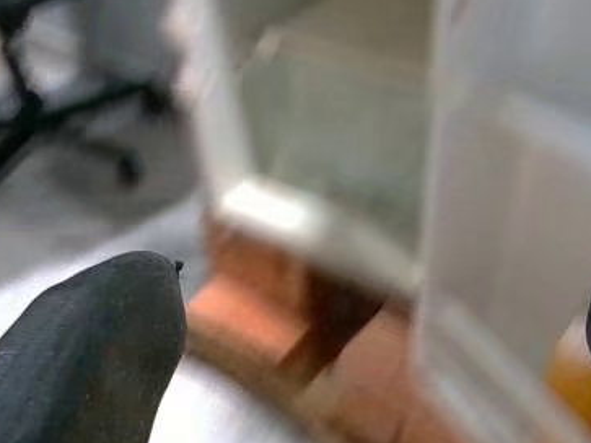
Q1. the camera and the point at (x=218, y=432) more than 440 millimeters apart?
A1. Yep

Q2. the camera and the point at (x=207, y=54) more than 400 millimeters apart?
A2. Yep

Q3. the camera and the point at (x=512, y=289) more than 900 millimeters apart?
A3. Nope

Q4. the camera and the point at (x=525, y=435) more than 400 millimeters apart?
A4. Yep

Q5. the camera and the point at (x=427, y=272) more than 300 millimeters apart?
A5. Yep

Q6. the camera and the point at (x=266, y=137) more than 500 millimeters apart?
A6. Yep

